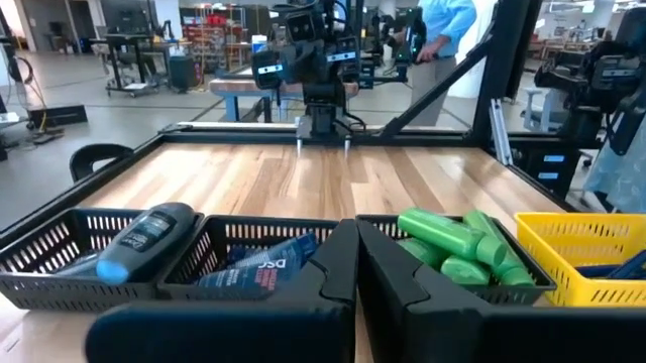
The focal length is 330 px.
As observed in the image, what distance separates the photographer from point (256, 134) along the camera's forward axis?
0.78m

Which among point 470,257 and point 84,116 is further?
point 84,116

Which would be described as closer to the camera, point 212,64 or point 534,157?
point 534,157

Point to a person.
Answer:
[444, 18]

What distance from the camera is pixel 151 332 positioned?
35 millimetres

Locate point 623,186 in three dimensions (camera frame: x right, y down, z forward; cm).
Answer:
(184.7, 0.5, 200.5)

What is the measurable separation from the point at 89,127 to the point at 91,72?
5.820 feet

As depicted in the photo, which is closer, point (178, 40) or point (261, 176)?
point (261, 176)

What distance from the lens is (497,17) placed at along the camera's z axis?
2.147 feet

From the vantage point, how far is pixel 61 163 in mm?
2907

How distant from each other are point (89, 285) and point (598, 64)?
0.88 meters

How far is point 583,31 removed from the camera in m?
3.67

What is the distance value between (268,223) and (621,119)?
0.73 meters

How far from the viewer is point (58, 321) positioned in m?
0.29

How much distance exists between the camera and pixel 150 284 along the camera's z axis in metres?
0.27

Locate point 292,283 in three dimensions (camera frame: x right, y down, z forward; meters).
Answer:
(-0.007, 0.020, 0.066)

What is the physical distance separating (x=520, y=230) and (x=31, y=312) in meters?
0.49

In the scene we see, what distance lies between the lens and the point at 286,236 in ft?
1.17
